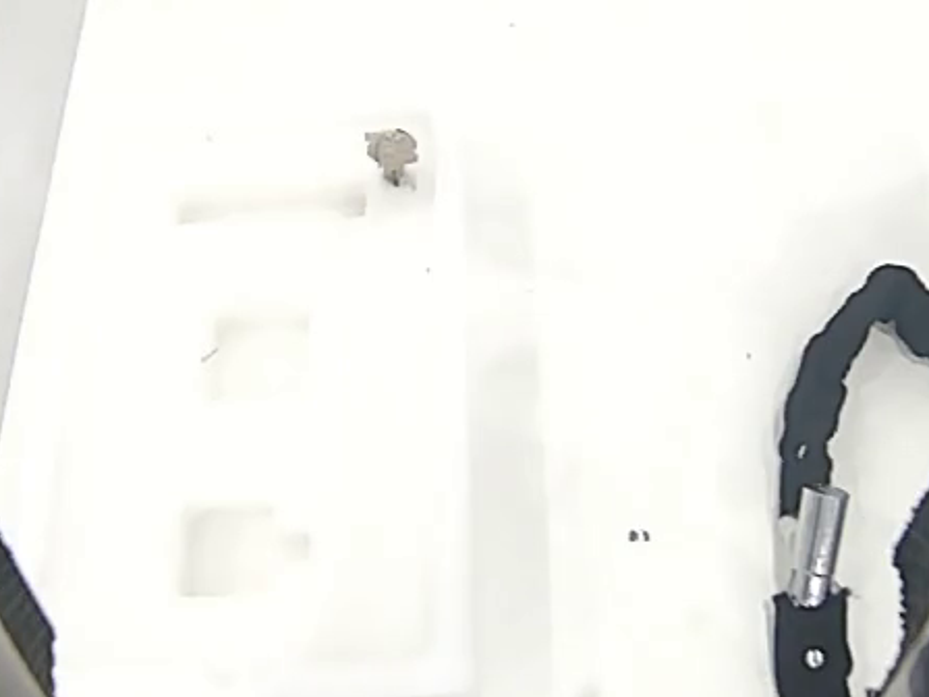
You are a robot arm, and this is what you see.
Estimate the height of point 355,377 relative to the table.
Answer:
0.030 metres
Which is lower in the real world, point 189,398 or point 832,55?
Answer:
Point 832,55
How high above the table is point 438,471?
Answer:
0.033 metres
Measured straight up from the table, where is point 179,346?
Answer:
0.030 metres
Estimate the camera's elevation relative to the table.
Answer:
0.437 metres
